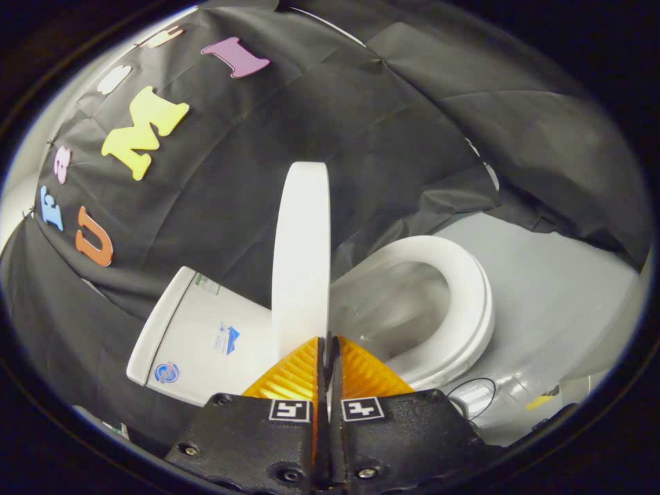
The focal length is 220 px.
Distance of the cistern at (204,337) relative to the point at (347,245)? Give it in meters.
About 0.853 meters apart.
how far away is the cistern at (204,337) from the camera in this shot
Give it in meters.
Depth: 0.363 meters.
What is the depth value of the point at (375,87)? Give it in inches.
Close to 25.0 inches.
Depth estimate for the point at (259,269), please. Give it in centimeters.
Depth: 104.9 centimeters.
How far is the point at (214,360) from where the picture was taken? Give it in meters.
0.333 meters.
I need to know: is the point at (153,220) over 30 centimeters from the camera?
yes
